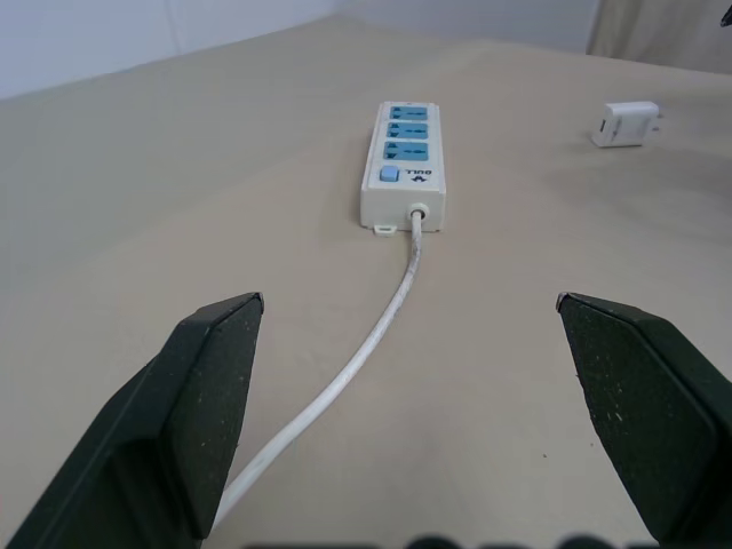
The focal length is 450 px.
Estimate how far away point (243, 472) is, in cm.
16.4
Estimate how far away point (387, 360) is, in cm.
20.9
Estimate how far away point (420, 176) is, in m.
0.282
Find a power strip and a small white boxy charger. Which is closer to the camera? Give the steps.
Power strip: at (403, 183), depth ≈ 27.6 cm
Small white boxy charger: at (626, 125), depth ≈ 37.9 cm
Compare the depths: 27.6 < 37.9
Closer to the camera: power strip
